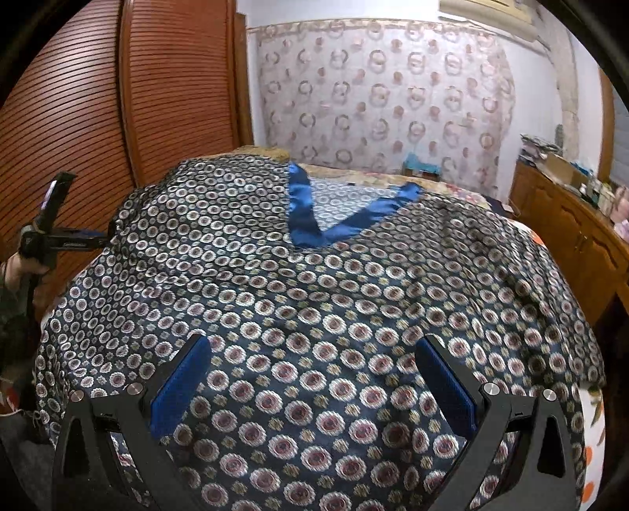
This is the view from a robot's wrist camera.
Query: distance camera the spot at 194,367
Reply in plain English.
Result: The spot at 194,367 is at a depth of 0.09 metres.
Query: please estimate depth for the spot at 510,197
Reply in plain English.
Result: The spot at 510,197 lies at roughly 1.49 metres from the camera.
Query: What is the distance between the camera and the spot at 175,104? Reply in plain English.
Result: The range from the camera to the spot at 175,104 is 0.76 metres.
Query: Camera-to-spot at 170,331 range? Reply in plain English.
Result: Measured from the camera, the spot at 170,331 is 0.18 metres away.
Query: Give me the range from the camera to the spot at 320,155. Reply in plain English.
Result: The camera is separated from the spot at 320,155 by 2.01 metres.
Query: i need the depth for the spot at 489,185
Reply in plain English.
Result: From where the picture was taken, the spot at 489,185 is about 1.53 metres away.
